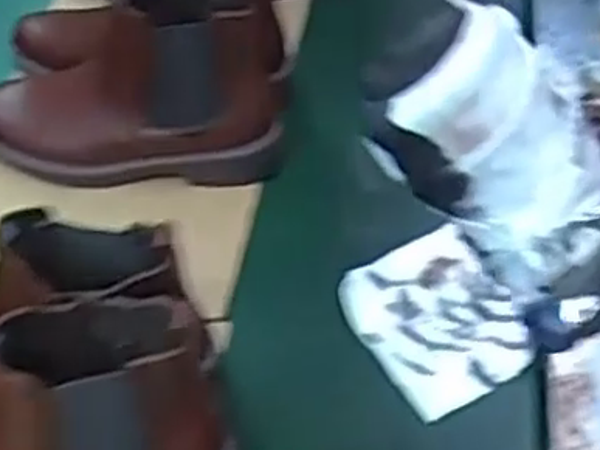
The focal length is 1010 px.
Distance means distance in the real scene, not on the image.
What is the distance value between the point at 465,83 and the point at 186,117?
39.6 centimetres

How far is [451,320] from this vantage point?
0.748 meters

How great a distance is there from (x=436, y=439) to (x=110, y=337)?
23.9 centimetres

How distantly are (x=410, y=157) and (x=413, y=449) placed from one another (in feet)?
0.901

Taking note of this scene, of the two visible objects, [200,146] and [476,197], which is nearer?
[476,197]

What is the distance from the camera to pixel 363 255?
79.3cm

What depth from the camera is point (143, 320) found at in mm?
586

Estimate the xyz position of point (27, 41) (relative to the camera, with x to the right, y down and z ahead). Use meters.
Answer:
(-0.249, -0.168, 0.935)

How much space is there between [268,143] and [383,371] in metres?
0.231

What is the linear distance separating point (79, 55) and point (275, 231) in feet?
0.876

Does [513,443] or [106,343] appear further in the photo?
[513,443]

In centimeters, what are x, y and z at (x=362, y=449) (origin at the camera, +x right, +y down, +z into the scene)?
(4.2, 15.2, 67.9)

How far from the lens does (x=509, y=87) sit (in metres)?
0.466

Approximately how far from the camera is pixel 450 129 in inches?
18.07

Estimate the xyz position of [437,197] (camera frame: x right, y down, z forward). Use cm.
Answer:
(6.8, -1.3, 49.3)

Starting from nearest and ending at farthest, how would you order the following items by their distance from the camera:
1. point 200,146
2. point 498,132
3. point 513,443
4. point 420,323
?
point 498,132 → point 513,443 → point 420,323 → point 200,146

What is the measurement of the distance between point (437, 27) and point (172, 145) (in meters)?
0.374

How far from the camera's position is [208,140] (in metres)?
0.833

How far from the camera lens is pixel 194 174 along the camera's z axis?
85.0cm

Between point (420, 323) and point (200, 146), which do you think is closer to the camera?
point (420, 323)

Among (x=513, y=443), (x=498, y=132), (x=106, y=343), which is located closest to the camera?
(x=498, y=132)

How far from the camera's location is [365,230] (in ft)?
2.657

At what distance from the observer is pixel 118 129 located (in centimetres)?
81.8
